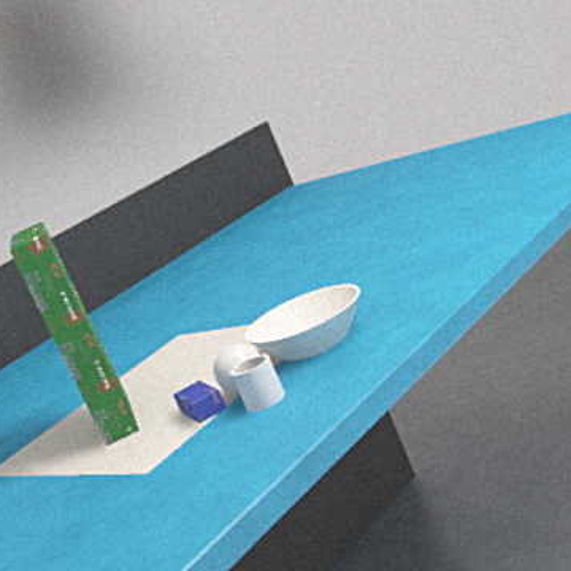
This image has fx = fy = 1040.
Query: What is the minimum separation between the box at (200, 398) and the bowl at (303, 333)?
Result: 7.0 cm
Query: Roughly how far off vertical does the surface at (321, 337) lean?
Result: 37°
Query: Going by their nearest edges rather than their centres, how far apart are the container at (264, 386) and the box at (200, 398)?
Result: 3.0 cm
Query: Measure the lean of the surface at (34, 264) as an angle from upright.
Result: 0°
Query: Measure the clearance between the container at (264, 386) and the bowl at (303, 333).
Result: 4.7 cm
